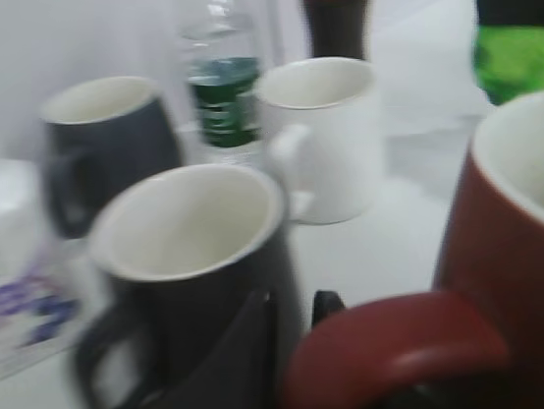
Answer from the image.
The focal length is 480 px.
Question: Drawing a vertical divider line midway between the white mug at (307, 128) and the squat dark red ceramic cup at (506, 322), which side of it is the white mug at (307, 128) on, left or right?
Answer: Left.

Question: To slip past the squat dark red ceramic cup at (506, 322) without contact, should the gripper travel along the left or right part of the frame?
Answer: Left.

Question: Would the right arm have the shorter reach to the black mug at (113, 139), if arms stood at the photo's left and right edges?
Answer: No.

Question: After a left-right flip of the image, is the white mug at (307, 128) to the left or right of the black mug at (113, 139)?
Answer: Left.

